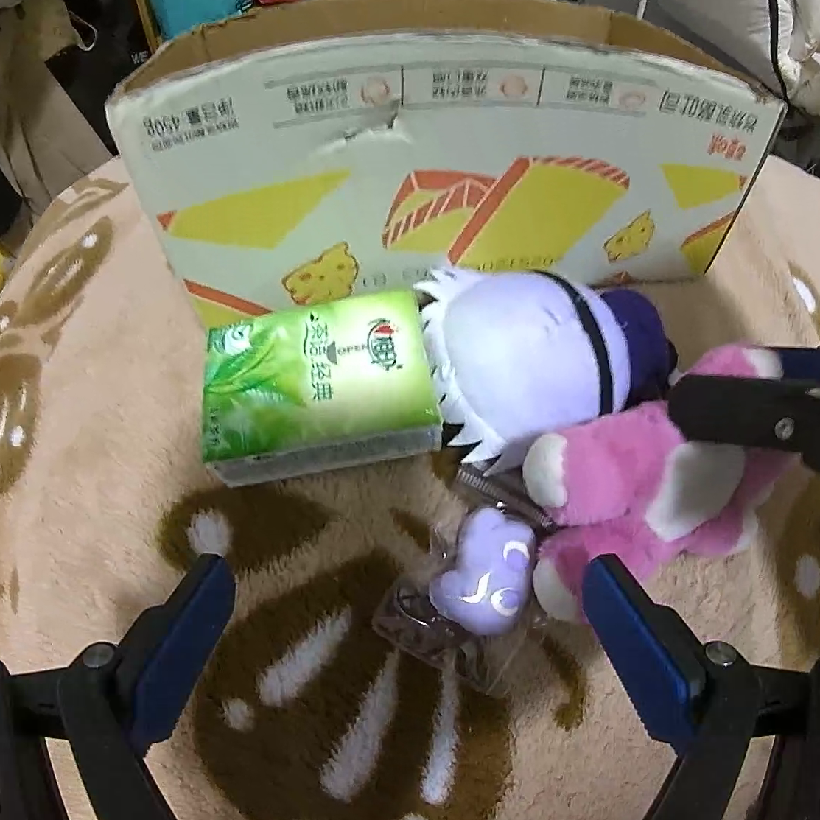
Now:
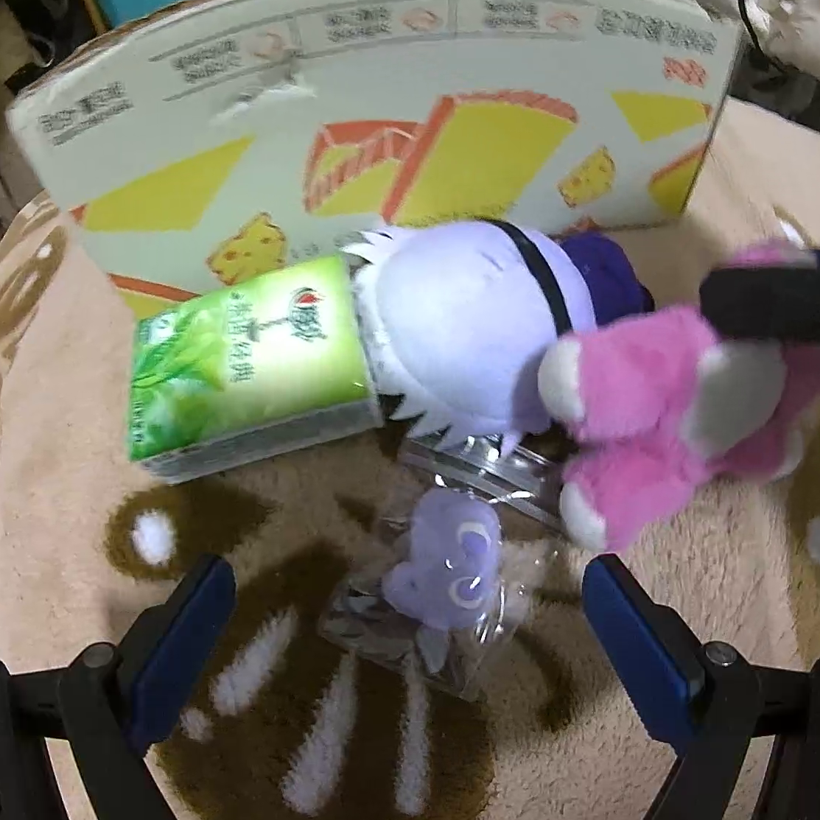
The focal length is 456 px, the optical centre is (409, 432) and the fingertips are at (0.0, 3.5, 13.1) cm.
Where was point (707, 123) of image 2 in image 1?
[740, 193]
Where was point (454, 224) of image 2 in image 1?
[516, 274]
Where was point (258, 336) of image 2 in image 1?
[337, 359]
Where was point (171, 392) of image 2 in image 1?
[249, 402]
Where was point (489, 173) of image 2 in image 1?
[546, 228]
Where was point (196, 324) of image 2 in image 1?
[273, 340]
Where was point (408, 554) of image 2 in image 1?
[455, 566]
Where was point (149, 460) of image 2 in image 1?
[220, 463]
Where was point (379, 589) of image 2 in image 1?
[426, 594]
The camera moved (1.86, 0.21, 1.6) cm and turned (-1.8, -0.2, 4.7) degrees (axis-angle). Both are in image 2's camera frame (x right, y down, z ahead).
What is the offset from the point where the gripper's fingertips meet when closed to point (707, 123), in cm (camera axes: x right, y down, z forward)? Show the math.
In image 1: (740, 193)
Lens distortion: too large to triangulate
Depth ≈ 12.3 cm
Right of the camera ≈ 12.2 cm
Down from the camera ≈ -12.7 cm
Offset = (right, down, depth) - fingertips = (12.2, -12.7, 12.3) - (0.0, 3.5, 13.1) = (12.2, -16.2, -0.8) cm
Between the fingers? no
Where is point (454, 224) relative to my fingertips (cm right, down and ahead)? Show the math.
In image 1: (516, 274)
Lens distortion: noticeable, but triangulation still works here
Without the rotation = (516, 274) rotated by (1.8, 0.2, -4.7) degrees = (505, 249)
Shift in x = 505 - 454 = 51 px
Pixels from centre = 505 - 409 = 96 px
Depth = (focal length * move right - pixels from centre * move ahead) / shift = (456 * 1.86 - 96 * 1.6) / 51 = (848.16 - 153.6) / 51 = 694.56 / 51 = 13.6 cm
Right of the camera ≈ 1.4 cm
Down from the camera ≈ -6.7 cm
Offset = (right, down, depth) - fingertips = (1.4, -6.7, 13.6) - (0.0, 3.5, 13.1) = (1.4, -10.2, 0.5) cm
Between the fingers? no
